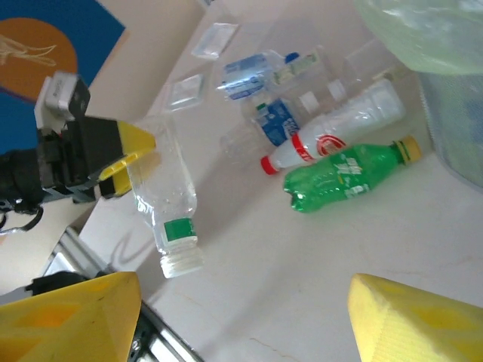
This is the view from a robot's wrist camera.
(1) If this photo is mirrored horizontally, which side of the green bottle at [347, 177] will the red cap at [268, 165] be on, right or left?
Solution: right
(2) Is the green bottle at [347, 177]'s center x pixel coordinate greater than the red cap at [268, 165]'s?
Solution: yes
